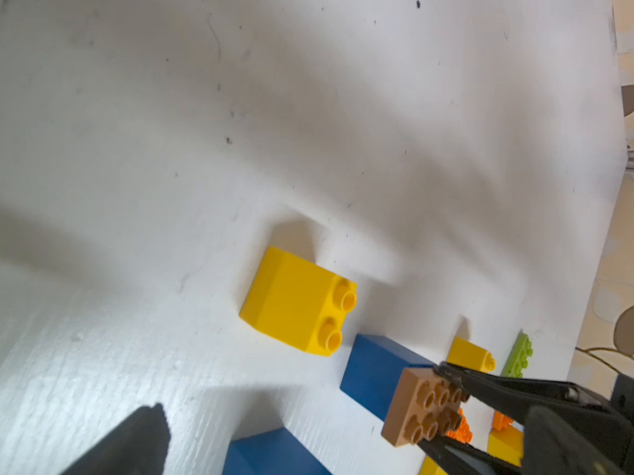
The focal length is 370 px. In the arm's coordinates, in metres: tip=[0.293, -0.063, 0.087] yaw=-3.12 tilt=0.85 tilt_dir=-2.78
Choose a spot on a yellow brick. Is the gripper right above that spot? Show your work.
Yellow brick: at (299, 303)
Where the gripper would land: (206, 328)
Offset right in the image ≈ 0.028 m
Offset up in the image ≈ 0.007 m
Image right, in the arm's axes = (cos(yaw), sin(yaw)) = (cos(-3.12), sin(-3.12)) = (-1.000, -0.022)
Image up, in the arm's axes = (-sin(yaw), cos(yaw)) = (0.022, -1.000)
Move = offset right * image right + offset up * image up = 0.028 * (-1.000, -0.022) + 0.007 * (0.022, -1.000) = (-0.028, -0.008) m
Goal = tip + move = (0.293, -0.063) + (-0.028, -0.008) = (0.265, -0.071) m
Length of the move = sqrt((-0.028)^2 + (-0.008)^2) = 0.029 m
Lined up (within 0.02 m)? 0.029 >= 0.02, so no
